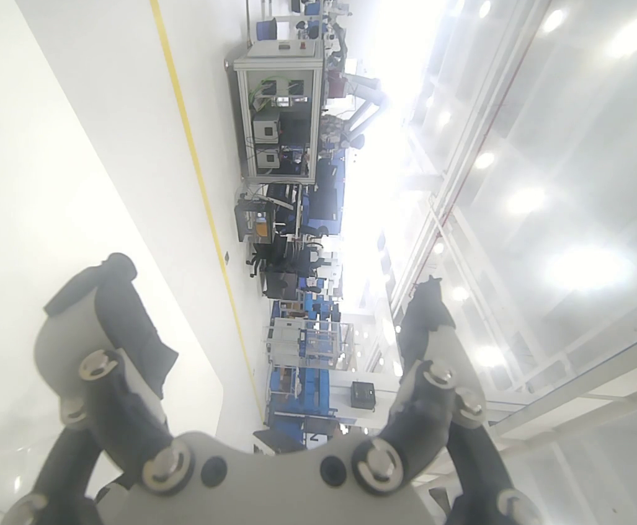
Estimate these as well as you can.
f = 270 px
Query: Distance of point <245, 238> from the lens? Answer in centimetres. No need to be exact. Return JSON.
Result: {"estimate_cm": 363}
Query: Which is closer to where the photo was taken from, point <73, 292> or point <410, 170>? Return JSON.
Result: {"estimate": "point <73, 292>"}
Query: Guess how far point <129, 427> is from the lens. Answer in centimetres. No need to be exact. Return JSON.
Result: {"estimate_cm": 6}
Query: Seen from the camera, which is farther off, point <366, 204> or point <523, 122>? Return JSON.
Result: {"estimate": "point <366, 204>"}
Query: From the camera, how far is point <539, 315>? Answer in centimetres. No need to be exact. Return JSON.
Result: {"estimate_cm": 441}
